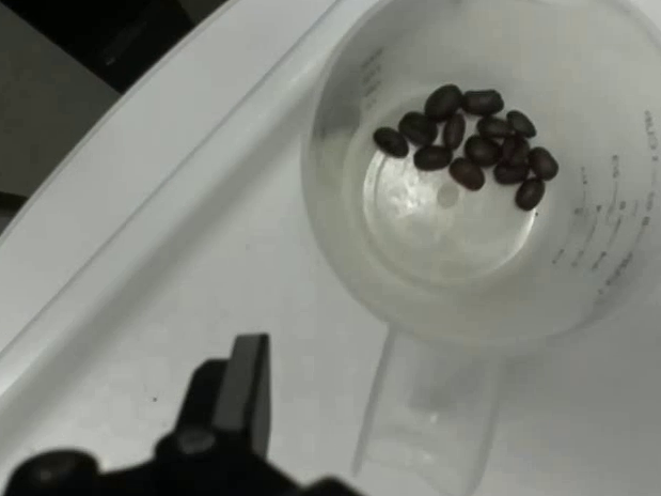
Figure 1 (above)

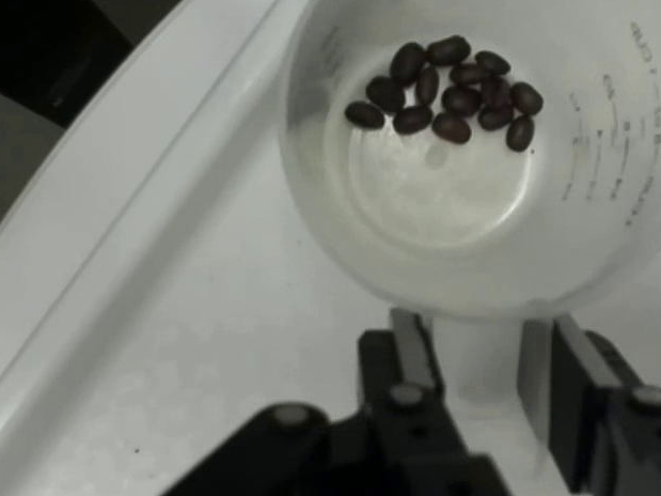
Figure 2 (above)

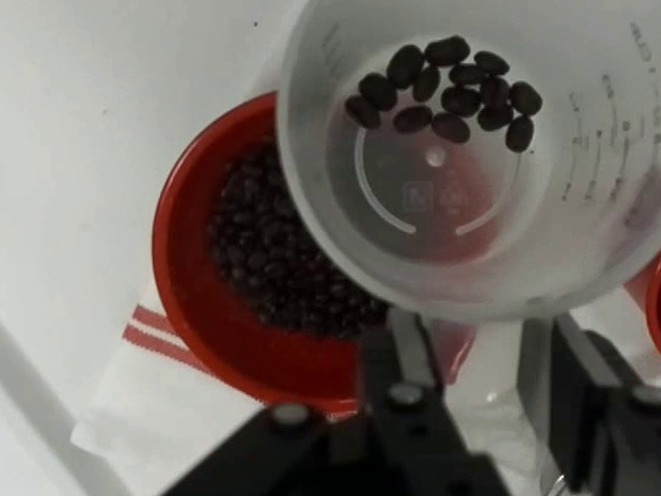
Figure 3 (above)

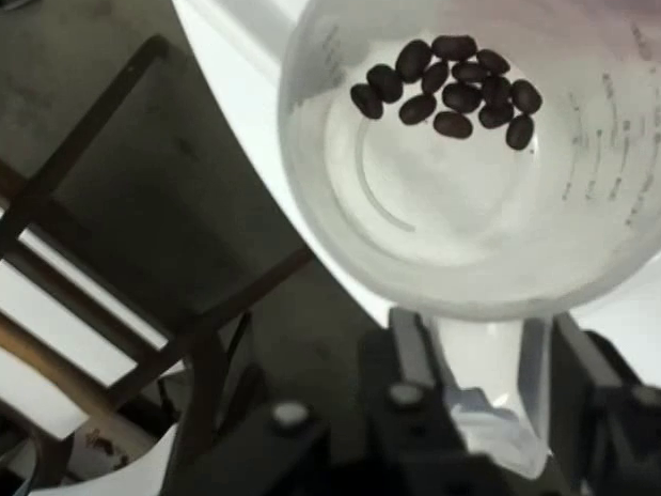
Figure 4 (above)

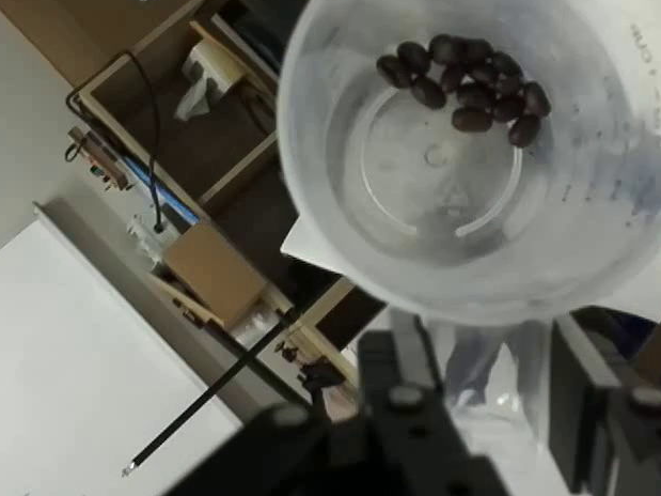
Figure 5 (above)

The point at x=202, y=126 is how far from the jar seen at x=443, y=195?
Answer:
194.0 centimetres or so.
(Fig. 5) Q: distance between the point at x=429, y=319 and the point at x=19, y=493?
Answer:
Looks like 243.8 centimetres.
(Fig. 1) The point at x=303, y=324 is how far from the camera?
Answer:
The depth is 25.2 centimetres.
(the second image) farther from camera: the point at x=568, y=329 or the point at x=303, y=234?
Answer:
The farther one is the point at x=303, y=234.
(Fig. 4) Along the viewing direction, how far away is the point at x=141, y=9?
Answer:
About 131.7 centimetres from the camera.
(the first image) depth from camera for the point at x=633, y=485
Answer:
The camera is 24.3 centimetres from the point at x=633, y=485.
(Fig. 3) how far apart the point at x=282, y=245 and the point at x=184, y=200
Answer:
approx 5.9 centimetres
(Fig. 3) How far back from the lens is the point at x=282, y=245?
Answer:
It's 41.4 centimetres away.
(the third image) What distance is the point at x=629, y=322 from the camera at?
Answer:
It's 43.6 centimetres away.
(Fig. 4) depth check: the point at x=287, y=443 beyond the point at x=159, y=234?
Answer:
No
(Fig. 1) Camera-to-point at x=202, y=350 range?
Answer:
About 25.4 centimetres from the camera.
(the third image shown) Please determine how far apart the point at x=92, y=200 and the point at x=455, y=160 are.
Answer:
28.5 centimetres or so.
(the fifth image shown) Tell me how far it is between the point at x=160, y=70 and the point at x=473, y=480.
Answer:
approx 201.7 centimetres
